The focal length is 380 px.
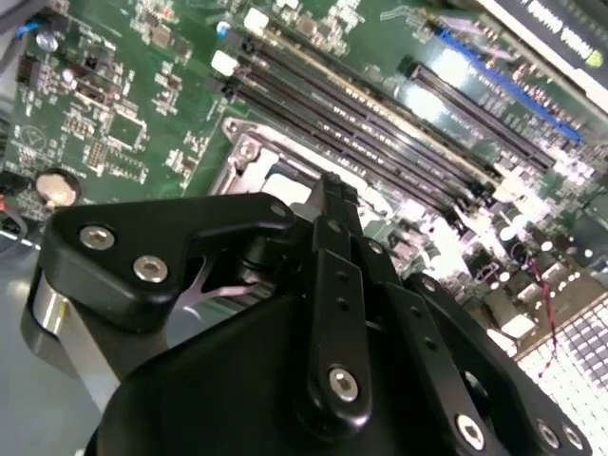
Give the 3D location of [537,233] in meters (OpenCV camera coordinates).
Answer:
(0.137, 0.004, 0.218)

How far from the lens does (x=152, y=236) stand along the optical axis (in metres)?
0.080

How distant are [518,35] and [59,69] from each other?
0.187 metres

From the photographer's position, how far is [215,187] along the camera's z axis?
19.9 cm

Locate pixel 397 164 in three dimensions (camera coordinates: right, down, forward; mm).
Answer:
(49, -32, 195)

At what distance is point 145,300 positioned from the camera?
0.067 meters

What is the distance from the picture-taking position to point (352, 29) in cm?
16.4

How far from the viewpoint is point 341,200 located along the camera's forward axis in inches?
5.63

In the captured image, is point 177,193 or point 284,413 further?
point 177,193

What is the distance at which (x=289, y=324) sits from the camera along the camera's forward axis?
0.262 ft

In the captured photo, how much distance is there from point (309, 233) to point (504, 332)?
174 mm

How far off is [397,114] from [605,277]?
14.5cm

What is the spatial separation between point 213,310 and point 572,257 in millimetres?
222

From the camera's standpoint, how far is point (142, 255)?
0.242 ft

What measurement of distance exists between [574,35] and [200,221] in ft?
0.368

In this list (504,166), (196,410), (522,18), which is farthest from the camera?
(504,166)

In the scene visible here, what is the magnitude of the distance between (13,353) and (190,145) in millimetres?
201

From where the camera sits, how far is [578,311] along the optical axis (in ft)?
0.677

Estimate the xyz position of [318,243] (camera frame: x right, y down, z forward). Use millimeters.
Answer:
(5, 5, 105)

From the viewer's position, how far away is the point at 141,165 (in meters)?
0.198

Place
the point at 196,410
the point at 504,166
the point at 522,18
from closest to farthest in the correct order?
1. the point at 196,410
2. the point at 522,18
3. the point at 504,166

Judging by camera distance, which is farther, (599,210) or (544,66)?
(599,210)

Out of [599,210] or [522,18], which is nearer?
[522,18]
